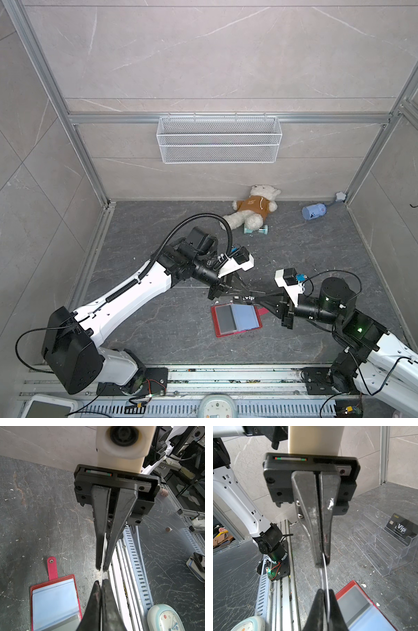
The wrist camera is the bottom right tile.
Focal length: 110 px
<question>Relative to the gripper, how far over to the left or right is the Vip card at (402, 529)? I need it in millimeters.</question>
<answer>Right 215 millimetres.</answer>
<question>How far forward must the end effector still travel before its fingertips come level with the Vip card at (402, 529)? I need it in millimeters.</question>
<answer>216 millimetres.</answer>
